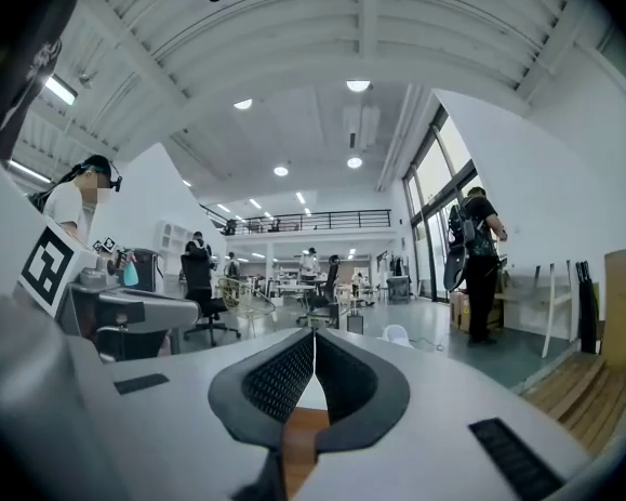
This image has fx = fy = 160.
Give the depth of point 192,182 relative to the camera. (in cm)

Approximately 663.8 centimeters.

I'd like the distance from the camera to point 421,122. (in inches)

Approximately 118.8 inches.

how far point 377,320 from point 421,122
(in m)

Approximately 4.779 meters.

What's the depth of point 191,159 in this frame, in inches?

Approximately 206.7 inches.

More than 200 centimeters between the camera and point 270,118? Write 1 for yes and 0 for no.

1

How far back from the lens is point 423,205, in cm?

Approximately 420.6 centimeters.

